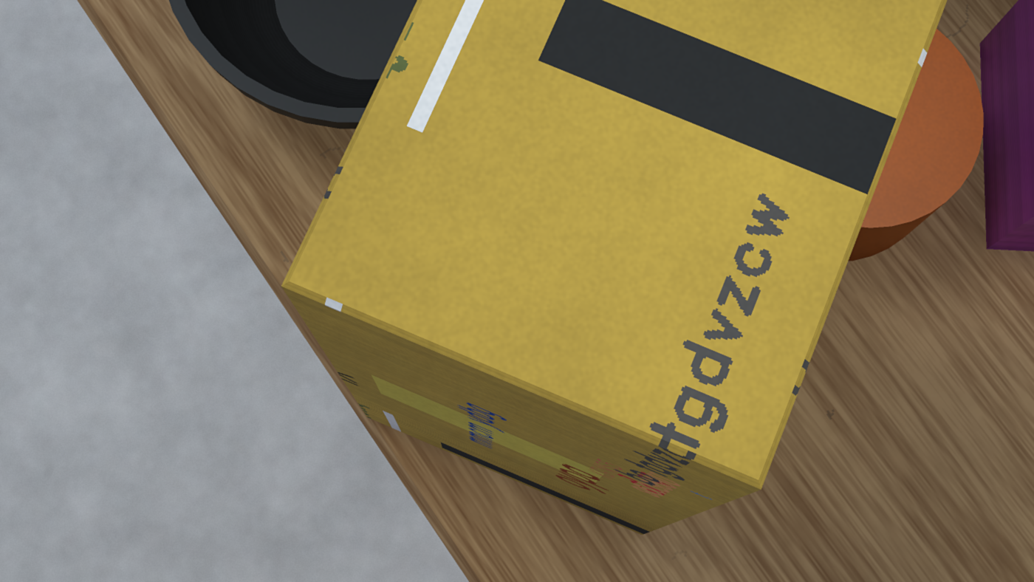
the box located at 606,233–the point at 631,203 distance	0.5cm.
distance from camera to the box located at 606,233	16.7cm.
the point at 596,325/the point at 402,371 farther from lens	The point at 402,371.
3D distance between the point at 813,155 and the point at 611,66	2.8cm.
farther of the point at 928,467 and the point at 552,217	The point at 928,467.
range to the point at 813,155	17.0cm.
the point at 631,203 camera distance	16.8cm.
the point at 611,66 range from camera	17.1cm.
